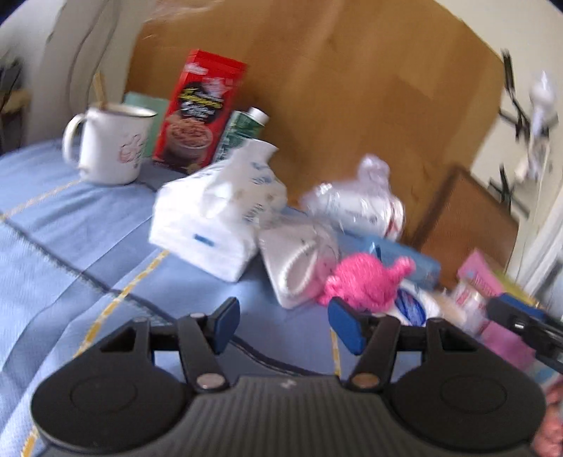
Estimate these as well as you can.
- Locate a pink knitted soft toy and estimate the distance from the camera (centimeters).
- [366, 281], 21.4 cm
- Of the two, the spot at pixel [323, 256] and the spot at pixel [158, 74], which is closest to the camera?
- The spot at pixel [323, 256] is in front.
- Locate a white enamel mug with one point.
- [113, 144]
